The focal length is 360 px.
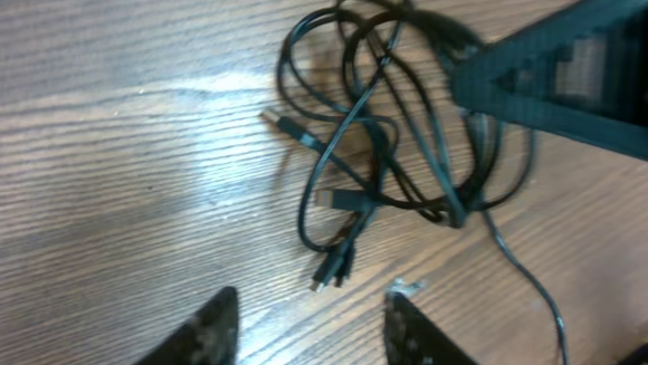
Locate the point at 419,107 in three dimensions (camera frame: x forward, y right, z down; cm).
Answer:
(29.9, 7.8, -6.1)

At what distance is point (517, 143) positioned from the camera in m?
0.34

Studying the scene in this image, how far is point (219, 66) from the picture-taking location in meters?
0.24

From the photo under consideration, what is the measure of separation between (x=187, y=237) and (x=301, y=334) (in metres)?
0.11

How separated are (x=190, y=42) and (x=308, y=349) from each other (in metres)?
0.23

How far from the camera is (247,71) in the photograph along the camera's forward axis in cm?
24.4

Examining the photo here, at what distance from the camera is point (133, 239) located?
0.717ft

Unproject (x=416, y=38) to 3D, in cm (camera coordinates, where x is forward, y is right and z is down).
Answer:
(29.7, 7.5, -11.8)

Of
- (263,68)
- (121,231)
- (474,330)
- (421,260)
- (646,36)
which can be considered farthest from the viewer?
(474,330)

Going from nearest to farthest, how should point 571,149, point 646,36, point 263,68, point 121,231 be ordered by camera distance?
1. point 646,36
2. point 121,231
3. point 263,68
4. point 571,149

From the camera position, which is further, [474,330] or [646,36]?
[474,330]

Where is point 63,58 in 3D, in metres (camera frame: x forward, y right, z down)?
(0.203, -0.150, -0.071)

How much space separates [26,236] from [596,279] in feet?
1.65

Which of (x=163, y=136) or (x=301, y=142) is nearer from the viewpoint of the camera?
(x=163, y=136)

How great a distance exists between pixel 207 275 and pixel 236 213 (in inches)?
1.73

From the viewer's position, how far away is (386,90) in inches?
11.29

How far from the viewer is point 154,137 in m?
0.22

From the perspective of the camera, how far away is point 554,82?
0.423 feet

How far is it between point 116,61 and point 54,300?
0.14 metres

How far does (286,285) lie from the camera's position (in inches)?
10.13

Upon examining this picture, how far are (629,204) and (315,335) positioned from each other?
1.277 feet

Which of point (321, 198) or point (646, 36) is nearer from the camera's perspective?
point (646, 36)

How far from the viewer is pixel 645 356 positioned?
1.348 ft
